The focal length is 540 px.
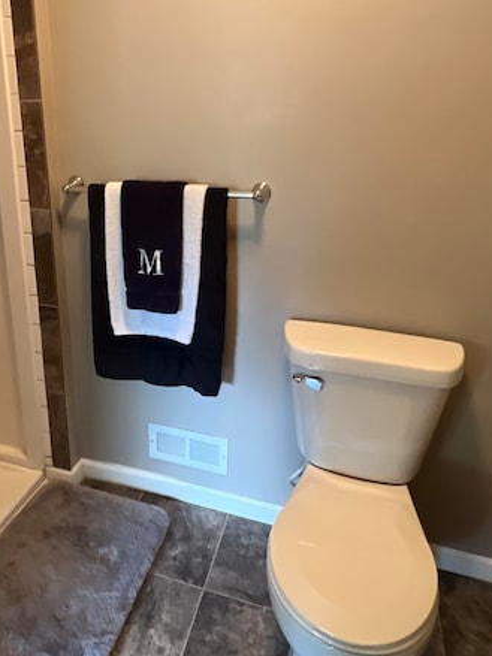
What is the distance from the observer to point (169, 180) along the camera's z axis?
4.98ft

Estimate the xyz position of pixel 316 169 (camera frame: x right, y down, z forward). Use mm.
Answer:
(181, -429, 1437)

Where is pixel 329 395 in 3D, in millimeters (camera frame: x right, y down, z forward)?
(205, 163, 1465)

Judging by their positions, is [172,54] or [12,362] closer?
[172,54]

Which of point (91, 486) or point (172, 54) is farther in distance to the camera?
point (91, 486)

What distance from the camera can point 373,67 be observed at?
131 centimetres

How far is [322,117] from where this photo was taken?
1.38m

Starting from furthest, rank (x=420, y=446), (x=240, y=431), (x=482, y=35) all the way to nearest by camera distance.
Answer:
(x=240, y=431), (x=420, y=446), (x=482, y=35)

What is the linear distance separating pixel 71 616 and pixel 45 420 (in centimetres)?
65

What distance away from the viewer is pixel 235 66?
137 centimetres

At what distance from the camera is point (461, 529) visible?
70.1 inches

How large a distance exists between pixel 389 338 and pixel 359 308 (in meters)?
0.12

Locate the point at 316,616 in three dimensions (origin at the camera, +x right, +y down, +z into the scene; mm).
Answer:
(126, 551, 1156)

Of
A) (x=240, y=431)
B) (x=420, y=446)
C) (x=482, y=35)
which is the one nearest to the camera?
(x=482, y=35)

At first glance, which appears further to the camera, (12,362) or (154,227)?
(12,362)

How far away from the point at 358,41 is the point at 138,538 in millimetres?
1583

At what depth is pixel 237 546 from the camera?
1.85 metres

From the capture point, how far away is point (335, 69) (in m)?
1.33

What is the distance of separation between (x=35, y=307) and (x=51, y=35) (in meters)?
0.86

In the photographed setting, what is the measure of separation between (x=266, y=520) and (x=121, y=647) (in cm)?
62

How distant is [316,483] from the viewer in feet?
4.94

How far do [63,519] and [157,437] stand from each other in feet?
1.33

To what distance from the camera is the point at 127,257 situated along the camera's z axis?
1.53m
